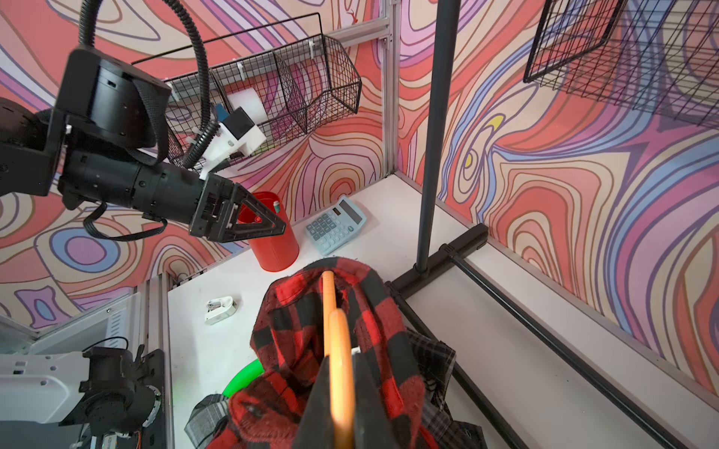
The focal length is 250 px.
- Am I right that the calculator is wider than 0.3 metres? (Y/N)
- N
- Find the depth of the calculator.
- approximately 0.67 metres
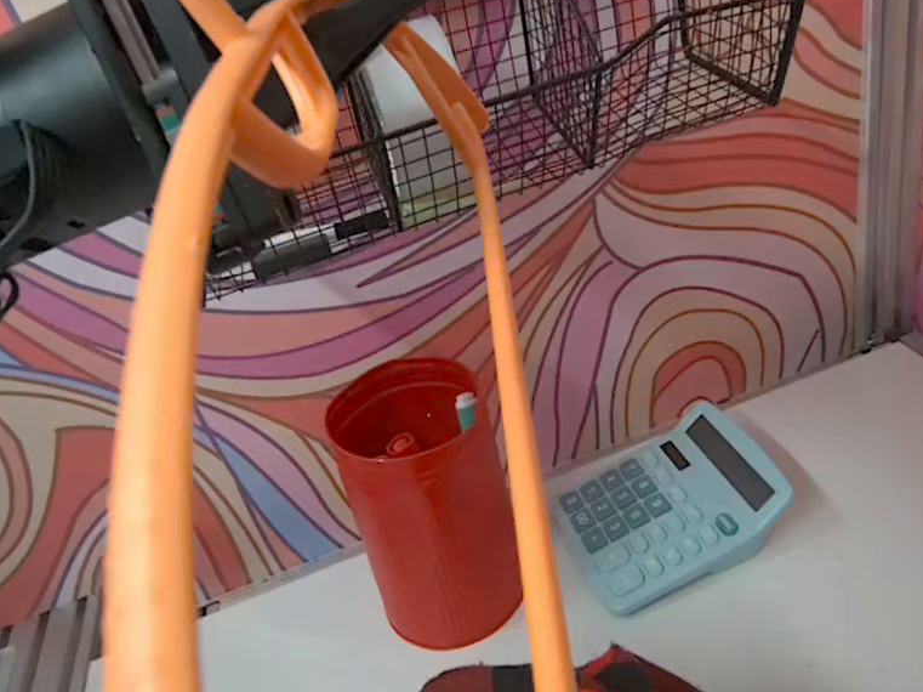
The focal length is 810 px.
- Find the depth of the red cup.
- approximately 0.48 metres
